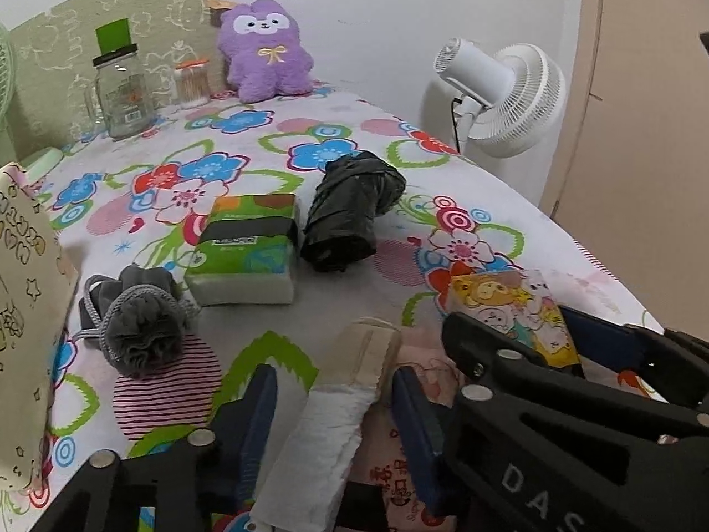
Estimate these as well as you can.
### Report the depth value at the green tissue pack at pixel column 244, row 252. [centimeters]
16 cm

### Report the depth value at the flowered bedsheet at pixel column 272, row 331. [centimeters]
16 cm

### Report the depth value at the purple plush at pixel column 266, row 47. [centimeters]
43 cm

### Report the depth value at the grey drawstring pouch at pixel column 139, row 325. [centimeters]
13 cm

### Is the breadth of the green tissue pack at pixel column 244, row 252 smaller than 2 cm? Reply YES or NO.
NO

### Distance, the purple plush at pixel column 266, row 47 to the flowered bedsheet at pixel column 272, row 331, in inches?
19 in

